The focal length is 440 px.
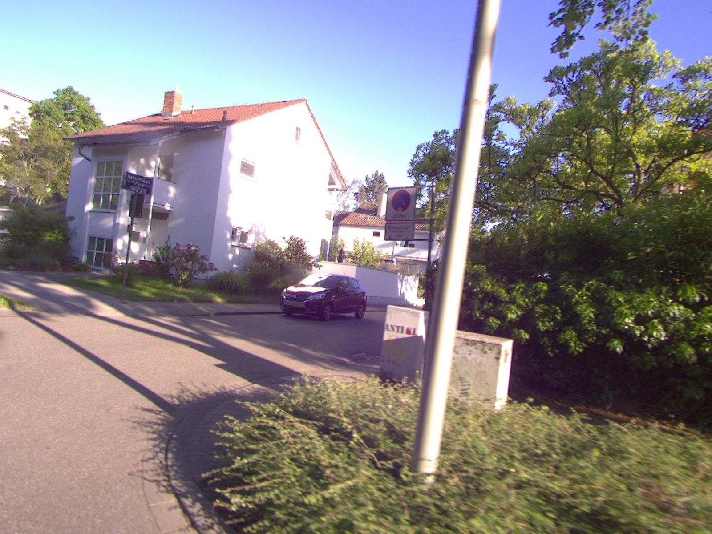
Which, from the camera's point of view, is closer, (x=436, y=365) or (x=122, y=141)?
(x=436, y=365)

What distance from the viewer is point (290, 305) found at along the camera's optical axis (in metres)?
13.7

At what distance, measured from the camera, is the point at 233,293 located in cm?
1600

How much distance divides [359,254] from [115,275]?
24.7m

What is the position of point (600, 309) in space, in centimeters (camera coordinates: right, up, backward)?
(323, -55, -581)

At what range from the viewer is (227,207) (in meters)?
18.3

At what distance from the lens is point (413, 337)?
4542mm

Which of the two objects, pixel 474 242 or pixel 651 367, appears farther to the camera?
pixel 651 367

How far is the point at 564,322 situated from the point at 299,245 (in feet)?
45.9

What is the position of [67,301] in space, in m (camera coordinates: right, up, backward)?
(-7.06, -0.80, -10.63)

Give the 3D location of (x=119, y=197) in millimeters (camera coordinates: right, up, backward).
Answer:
(-10111, 2834, -18701)

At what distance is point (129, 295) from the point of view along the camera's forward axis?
495 inches

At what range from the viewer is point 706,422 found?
5.50 metres

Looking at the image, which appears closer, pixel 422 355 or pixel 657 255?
pixel 422 355

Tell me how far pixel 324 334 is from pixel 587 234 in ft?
21.7

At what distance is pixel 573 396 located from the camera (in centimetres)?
622

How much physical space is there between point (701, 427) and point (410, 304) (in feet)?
79.0

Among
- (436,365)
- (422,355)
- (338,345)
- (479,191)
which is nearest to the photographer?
(479,191)

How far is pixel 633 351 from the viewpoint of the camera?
19.0ft

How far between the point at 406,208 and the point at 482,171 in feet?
17.6

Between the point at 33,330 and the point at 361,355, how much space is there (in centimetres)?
581

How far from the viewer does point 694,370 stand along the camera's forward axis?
5260mm

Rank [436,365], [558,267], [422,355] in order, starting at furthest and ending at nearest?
1. [436,365]
2. [558,267]
3. [422,355]
